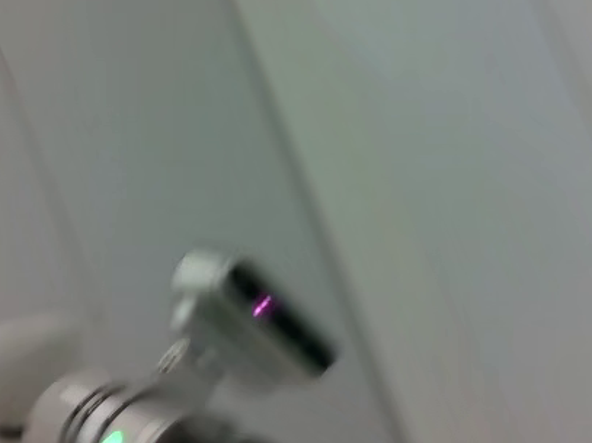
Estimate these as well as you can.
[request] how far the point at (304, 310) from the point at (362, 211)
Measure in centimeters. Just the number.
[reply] 30.6
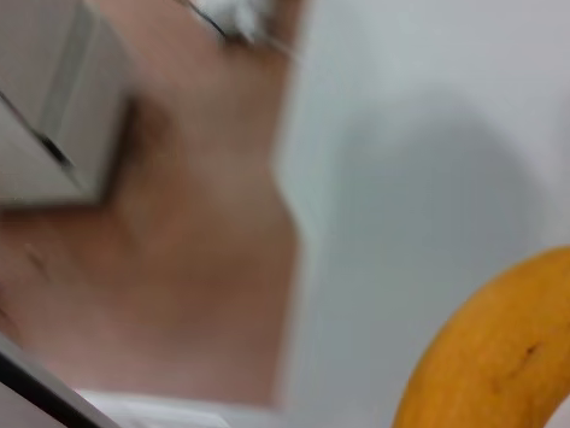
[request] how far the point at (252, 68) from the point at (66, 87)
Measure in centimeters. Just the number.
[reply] 31.5
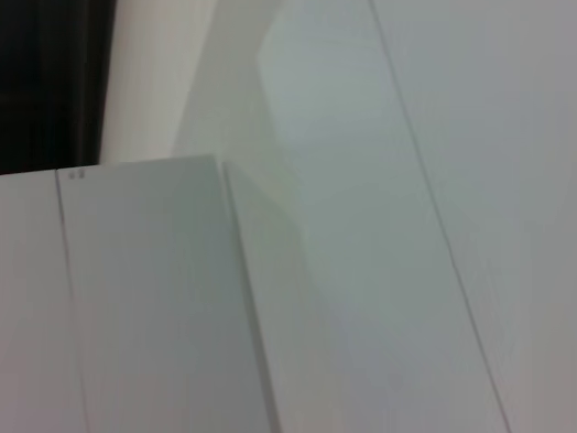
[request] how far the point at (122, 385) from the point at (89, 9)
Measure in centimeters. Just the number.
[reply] 201.3
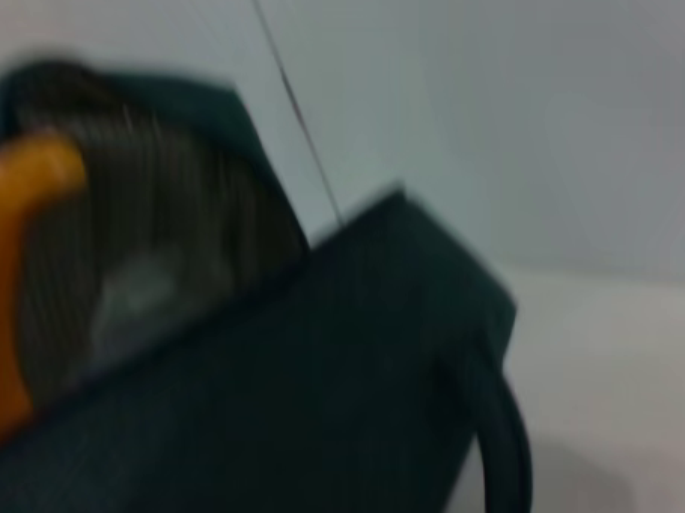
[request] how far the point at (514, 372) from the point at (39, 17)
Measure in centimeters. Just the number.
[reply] 77.3
